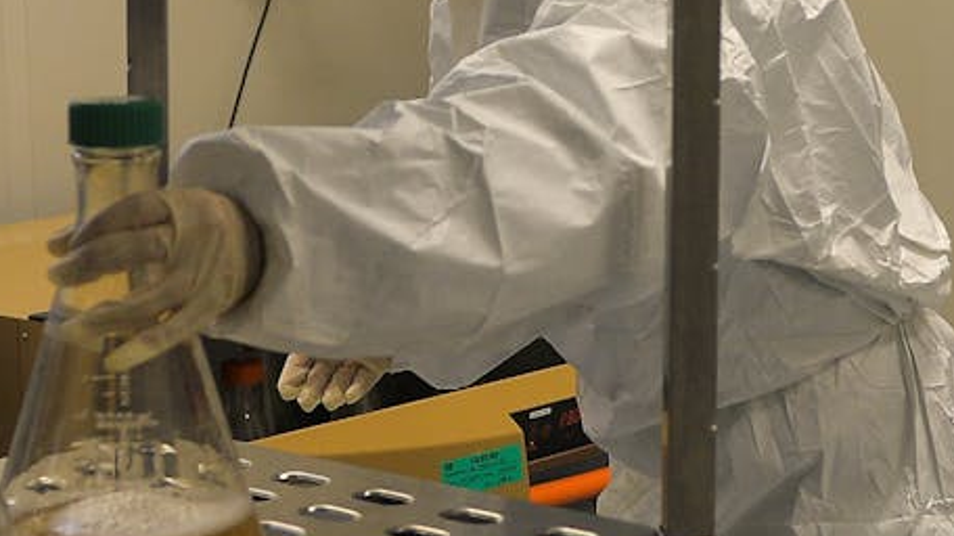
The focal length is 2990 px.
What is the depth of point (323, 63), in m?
4.267
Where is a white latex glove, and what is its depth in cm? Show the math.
Position in the image: (160, 269)
Opposite edges: (61, 327), (254, 225)
Size in the image = √((254 − 61)² + (327 − 225)²) = 218 px
Real size ≈ 10.9 cm
Distance from the camera = focal length × real size ÷ size in the image = 2990 × 10.9 ÷ 218 = 149.5 cm
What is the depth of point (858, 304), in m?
2.318
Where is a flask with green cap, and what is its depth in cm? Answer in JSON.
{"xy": [126, 444], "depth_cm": 148.9}
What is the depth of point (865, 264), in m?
2.237
